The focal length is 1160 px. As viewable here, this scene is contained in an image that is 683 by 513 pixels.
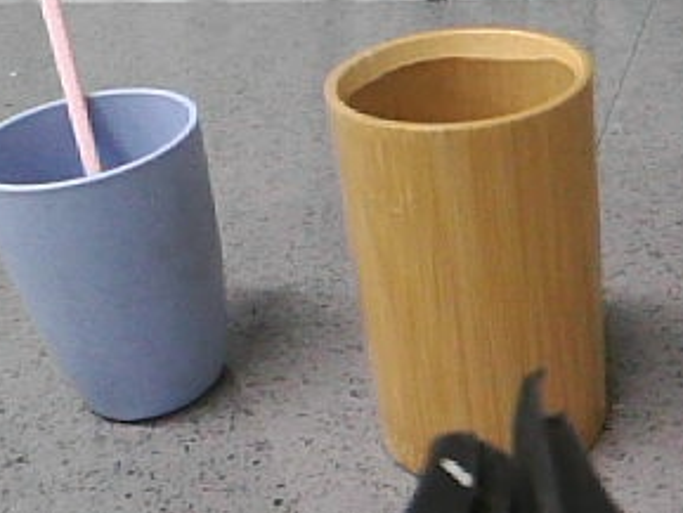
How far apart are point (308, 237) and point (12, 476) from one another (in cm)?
17.3

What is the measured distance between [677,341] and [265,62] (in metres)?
0.401

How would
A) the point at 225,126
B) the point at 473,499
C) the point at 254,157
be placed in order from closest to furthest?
1. the point at 473,499
2. the point at 254,157
3. the point at 225,126

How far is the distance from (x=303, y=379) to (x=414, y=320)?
10.8 centimetres

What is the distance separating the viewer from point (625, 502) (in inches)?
14.37

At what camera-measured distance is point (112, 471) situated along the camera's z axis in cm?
42.4

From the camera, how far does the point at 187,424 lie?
0.441m

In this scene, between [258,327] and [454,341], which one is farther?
[258,327]

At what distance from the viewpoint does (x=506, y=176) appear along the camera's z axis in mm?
323

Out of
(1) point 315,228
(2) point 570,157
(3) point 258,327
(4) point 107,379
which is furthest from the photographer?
(1) point 315,228

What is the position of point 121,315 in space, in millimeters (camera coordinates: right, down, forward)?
(-74, 20, 413)

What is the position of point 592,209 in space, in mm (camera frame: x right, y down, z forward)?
(77, -14, 352)

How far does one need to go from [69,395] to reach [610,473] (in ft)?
0.698

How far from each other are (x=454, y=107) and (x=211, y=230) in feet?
0.337

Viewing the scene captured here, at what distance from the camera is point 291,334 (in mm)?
481

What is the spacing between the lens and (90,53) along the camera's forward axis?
82.4cm

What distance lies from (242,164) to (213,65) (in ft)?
0.513

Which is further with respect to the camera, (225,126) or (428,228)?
(225,126)

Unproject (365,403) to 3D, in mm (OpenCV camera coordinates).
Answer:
(9, 54, 432)

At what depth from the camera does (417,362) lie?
363 mm

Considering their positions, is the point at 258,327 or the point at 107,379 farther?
the point at 258,327

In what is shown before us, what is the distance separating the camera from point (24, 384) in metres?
0.483

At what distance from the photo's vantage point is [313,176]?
60.4 cm
